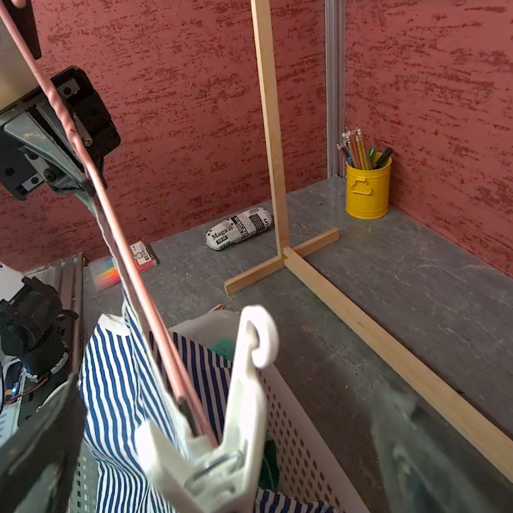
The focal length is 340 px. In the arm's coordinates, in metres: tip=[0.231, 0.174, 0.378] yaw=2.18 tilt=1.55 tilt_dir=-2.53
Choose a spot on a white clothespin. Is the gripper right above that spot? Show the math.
White clothespin: pixel (207, 486)
Spot straight below the gripper: (225, 406)
Gap right in the picture ≈ -0.006 m
Gap up in the picture ≈ -0.014 m
Picture right, in the arm's axes = (cos(yaw), sin(yaw)) = (cos(2.18), sin(2.18)) = (-0.572, 0.820)
Picture up, in the arm's axes = (-sin(yaw), cos(yaw)) = (-0.820, -0.572)
Move = gap right · picture right + gap up · picture up = -0.006 · (-0.572, 0.820) + (-0.014) · (-0.820, -0.572) = (0.015, 0.003) m
Goal = tip + move = (0.231, 0.174) + (0.015, 0.003) = (0.246, 0.177) m
Length of the move = √(0.015² + 0.003²) = 0.015 m
Lined up (within 0.02 m)? 0.015 < 0.02, so yes
